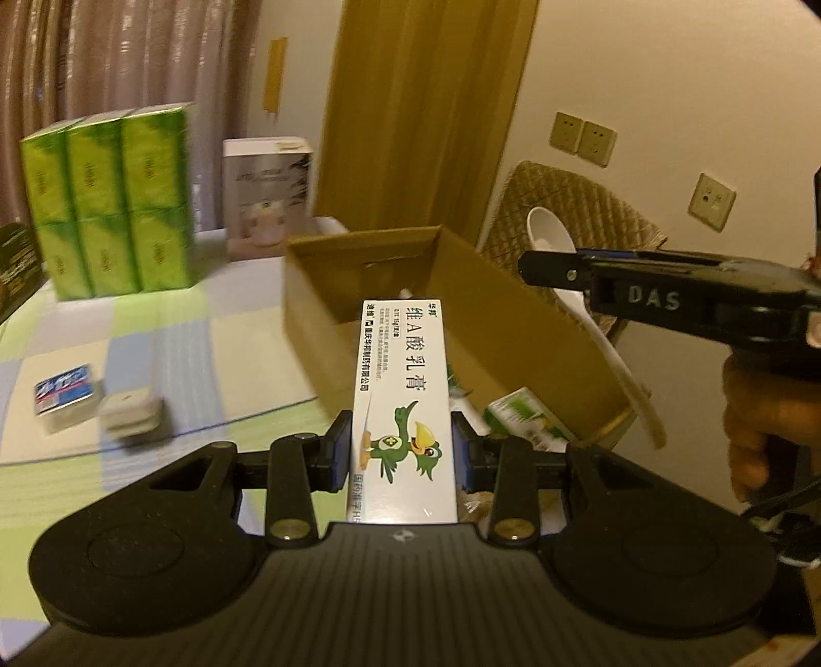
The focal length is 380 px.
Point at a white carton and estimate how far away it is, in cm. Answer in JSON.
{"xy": [403, 480], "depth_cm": 12.1}
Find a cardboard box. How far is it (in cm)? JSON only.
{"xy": [263, 172], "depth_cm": 50.9}
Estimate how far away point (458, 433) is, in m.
0.12
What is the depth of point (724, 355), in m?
0.56
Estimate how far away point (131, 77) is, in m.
0.86
